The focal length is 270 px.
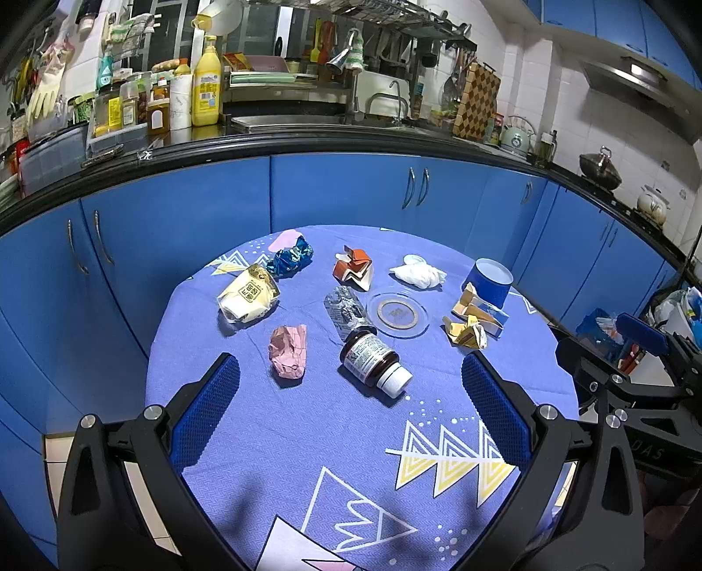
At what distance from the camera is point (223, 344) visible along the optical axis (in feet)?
0.904

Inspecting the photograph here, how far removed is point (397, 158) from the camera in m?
0.574

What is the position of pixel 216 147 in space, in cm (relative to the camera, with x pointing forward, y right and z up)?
(37.3, -22.1, 22.6)

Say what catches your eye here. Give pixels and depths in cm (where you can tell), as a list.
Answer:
- fragile-looking glass saucer (398, 314)
- pill bottle (374, 360): 24.1 cm
- pink paper wad (288, 352): 25.6 cm

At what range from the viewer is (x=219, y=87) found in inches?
21.32

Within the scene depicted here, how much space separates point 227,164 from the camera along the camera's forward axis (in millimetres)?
400

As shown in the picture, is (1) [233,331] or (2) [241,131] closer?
(1) [233,331]

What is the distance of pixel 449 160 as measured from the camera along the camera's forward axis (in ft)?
2.187

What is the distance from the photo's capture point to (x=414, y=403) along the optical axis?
250mm

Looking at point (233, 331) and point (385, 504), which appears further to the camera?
point (233, 331)

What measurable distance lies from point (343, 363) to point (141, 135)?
803 millimetres

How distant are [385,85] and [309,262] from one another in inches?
35.94

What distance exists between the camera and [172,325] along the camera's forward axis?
0.279 meters

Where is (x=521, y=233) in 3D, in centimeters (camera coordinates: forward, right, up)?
(126.1, 94.6, 27.1)

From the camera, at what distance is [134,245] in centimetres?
37.5

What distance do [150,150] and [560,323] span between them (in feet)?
6.196

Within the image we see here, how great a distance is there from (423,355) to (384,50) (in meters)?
1.174

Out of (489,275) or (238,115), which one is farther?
(238,115)
